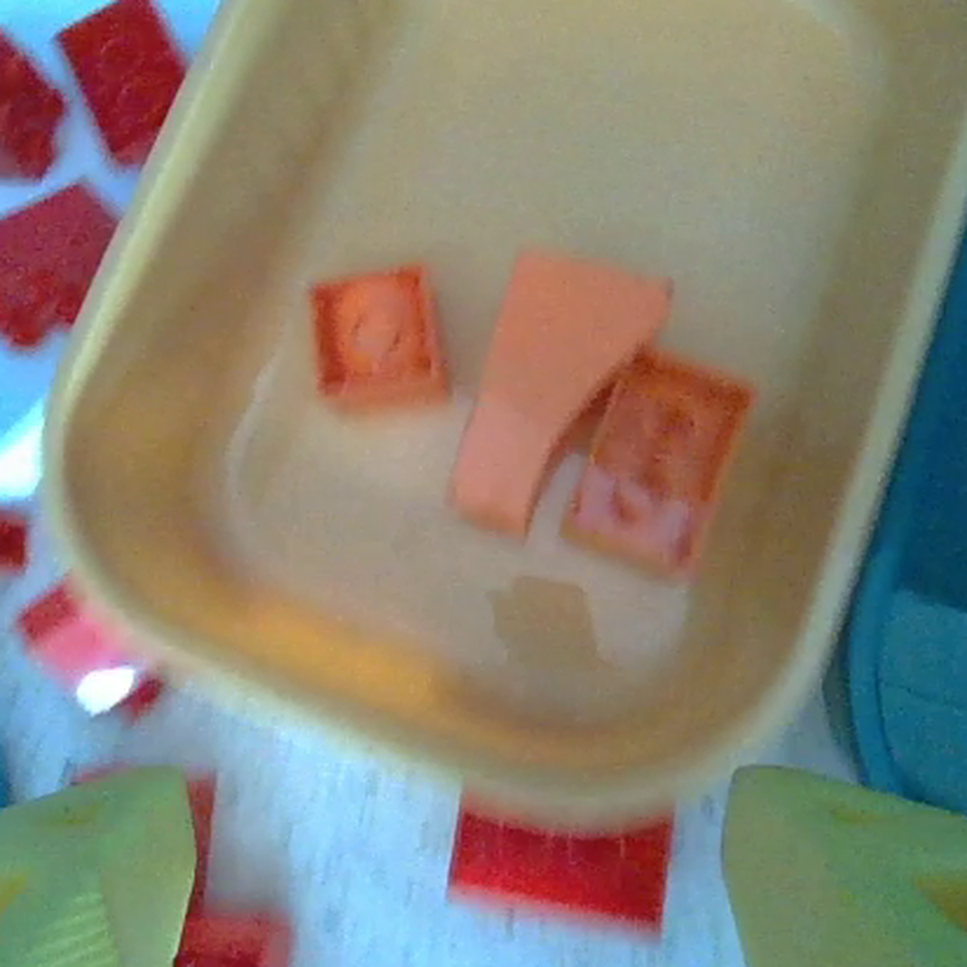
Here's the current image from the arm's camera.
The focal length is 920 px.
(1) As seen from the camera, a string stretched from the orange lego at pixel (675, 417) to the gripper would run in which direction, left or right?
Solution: Left
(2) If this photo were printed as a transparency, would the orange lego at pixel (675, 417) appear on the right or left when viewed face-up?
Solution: Right
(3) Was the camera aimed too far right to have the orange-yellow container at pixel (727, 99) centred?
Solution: No
